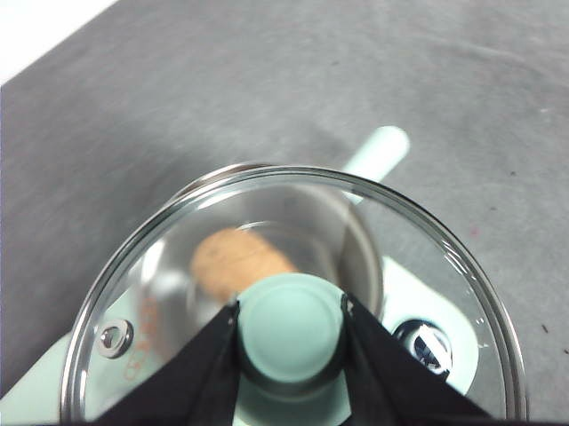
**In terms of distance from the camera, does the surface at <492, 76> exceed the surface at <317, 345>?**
yes

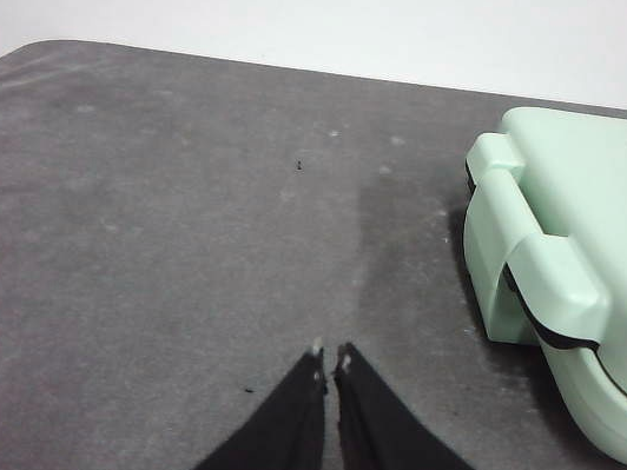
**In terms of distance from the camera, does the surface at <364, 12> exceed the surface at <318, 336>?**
yes

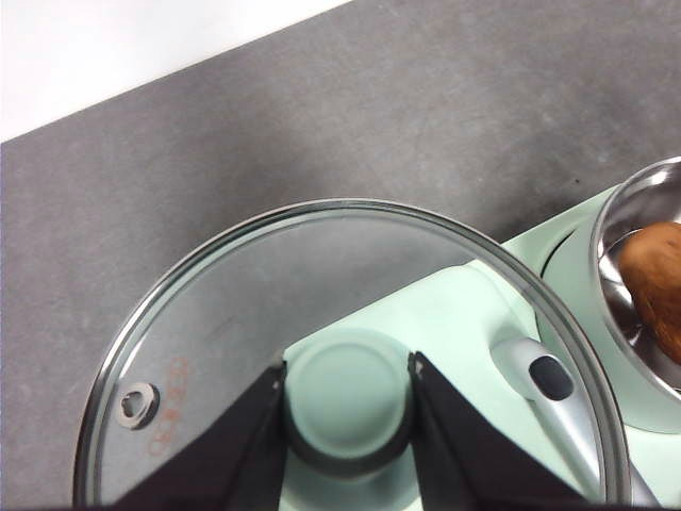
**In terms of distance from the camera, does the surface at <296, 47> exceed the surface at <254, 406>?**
yes

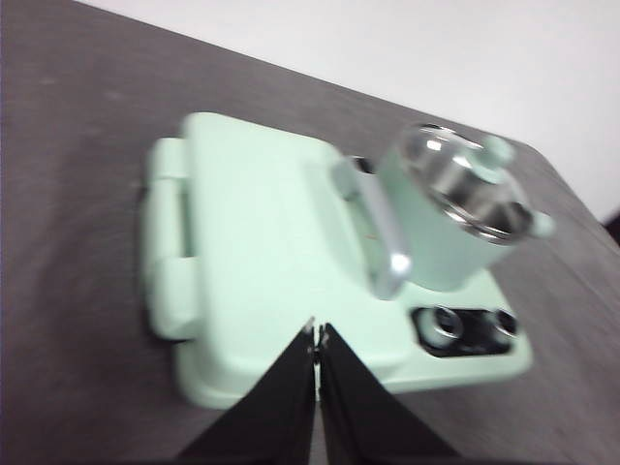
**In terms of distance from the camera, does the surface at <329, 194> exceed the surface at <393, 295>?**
yes

